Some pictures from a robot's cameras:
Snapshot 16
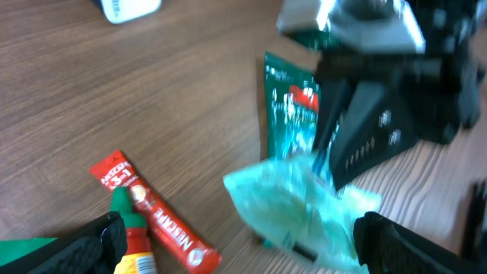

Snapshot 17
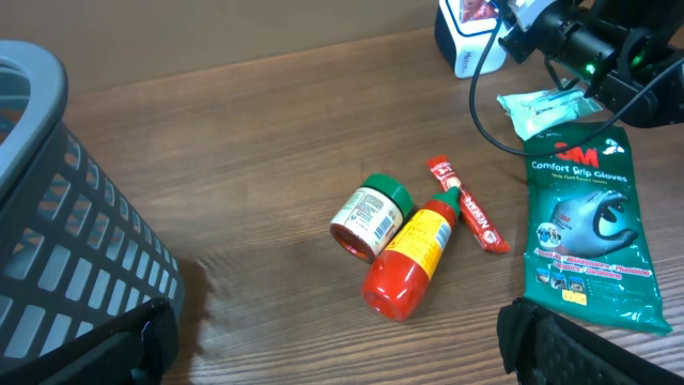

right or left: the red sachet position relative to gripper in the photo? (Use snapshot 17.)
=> Right
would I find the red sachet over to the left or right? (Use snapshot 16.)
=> Left
